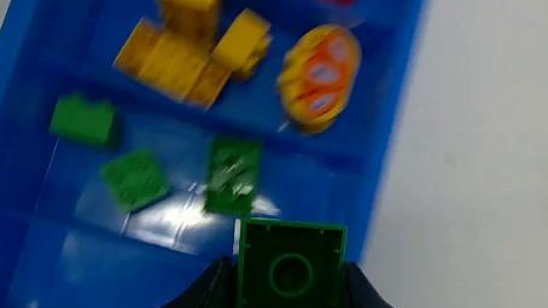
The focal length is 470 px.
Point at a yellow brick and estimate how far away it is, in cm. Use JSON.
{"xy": [173, 65], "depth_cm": 29.1}
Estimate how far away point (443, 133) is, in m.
0.349
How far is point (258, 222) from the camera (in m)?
0.134
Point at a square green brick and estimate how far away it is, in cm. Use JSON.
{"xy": [234, 158], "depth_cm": 29.4}
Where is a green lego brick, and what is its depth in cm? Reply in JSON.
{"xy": [289, 279], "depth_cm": 13.7}
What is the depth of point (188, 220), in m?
0.307
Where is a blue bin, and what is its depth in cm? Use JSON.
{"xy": [39, 269], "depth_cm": 29.0}
